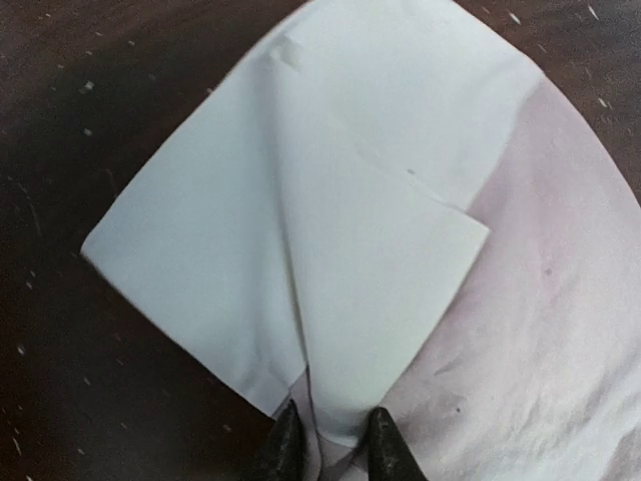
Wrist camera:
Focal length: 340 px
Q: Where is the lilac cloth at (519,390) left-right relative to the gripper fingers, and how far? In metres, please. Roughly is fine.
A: right by 0.06 metres
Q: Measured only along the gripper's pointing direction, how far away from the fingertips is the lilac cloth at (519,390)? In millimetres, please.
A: roughly 5 millimetres
